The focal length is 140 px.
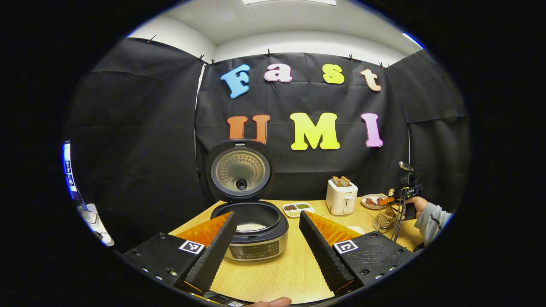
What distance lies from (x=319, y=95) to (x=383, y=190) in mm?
910

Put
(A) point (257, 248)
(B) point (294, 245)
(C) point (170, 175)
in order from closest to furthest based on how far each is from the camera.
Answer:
(A) point (257, 248)
(B) point (294, 245)
(C) point (170, 175)

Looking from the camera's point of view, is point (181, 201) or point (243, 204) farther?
point (181, 201)

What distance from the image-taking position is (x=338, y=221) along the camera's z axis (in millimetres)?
454

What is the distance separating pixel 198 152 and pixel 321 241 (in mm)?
1028

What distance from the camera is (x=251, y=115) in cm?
88.2

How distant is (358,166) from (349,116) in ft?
1.304

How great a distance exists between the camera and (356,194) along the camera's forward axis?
49.3 centimetres

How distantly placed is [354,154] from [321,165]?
0.244 meters

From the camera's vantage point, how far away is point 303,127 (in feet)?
2.771

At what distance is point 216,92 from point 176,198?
94.1 centimetres

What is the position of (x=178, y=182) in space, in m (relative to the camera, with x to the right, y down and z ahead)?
(-0.633, 0.220, 0.750)

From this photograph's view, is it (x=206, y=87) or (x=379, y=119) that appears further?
(x=206, y=87)

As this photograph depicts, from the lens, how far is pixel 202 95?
3.008 feet

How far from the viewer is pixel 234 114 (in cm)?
89.5

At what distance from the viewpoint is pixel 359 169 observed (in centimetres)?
77.4

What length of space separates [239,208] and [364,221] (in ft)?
1.661

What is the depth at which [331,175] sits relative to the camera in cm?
81.6

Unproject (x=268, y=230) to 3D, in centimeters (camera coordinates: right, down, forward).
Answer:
(-1.0, 20.3, 27.2)

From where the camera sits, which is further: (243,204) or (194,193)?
(194,193)

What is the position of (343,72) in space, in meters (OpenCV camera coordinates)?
(0.576, -0.747, 0.799)

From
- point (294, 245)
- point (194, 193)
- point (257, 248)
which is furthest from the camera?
point (194, 193)

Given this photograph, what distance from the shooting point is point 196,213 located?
840 mm
